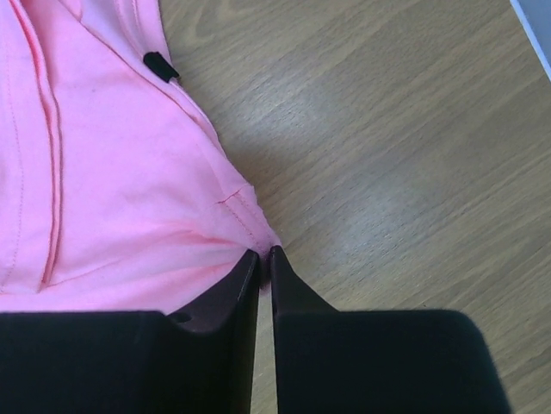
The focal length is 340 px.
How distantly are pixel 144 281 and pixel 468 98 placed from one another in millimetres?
210

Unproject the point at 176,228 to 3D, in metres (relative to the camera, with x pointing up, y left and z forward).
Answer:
(-0.011, 0.054, 0.181)

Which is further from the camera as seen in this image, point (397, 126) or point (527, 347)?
point (527, 347)

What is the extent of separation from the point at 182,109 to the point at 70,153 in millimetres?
66

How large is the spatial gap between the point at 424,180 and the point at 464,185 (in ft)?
0.08

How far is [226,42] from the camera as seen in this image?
0.18 m

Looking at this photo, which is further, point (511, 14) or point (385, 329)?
point (511, 14)

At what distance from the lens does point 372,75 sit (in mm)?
188

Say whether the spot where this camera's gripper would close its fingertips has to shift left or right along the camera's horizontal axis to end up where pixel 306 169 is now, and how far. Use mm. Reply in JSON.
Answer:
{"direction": "right", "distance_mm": 22}

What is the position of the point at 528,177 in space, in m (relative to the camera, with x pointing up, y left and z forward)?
(0.019, -0.150, 0.200)

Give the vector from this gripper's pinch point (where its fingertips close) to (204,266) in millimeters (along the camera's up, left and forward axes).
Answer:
(-11, 33, 33)

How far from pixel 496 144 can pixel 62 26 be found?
0.804 feet

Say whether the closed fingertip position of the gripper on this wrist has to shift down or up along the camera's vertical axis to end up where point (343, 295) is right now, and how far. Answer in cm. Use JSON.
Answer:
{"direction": "down", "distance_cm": 3.4}

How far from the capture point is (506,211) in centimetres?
20.3

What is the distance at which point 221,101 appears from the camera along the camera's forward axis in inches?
7.37

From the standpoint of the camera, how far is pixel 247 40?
7.18 inches

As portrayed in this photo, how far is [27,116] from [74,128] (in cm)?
2.3

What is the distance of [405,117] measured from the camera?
192mm

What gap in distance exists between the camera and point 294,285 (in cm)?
9.8

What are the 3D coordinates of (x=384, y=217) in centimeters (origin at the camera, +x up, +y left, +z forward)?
(-0.5, -6.3, 20.1)

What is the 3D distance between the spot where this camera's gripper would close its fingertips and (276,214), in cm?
5.2

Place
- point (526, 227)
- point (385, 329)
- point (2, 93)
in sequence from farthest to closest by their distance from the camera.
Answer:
point (526, 227), point (2, 93), point (385, 329)

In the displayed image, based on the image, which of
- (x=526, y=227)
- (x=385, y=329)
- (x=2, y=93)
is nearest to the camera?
(x=385, y=329)

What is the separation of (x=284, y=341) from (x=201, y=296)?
63 mm

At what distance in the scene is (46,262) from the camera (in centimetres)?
18.7

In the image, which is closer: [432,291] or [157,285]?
[157,285]

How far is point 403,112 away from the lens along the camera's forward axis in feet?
0.63
